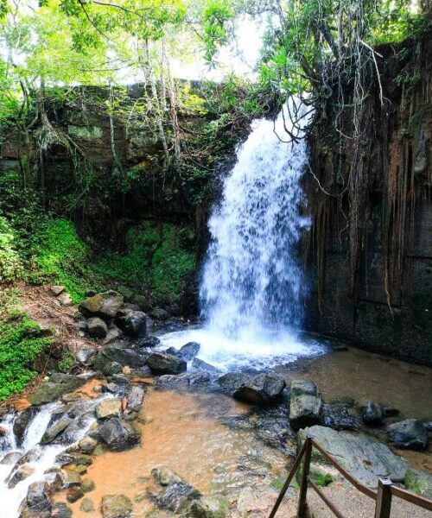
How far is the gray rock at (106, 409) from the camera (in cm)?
464.1
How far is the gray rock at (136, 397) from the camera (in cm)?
504.7
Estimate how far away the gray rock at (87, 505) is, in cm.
328.3
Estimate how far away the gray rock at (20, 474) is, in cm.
369.5
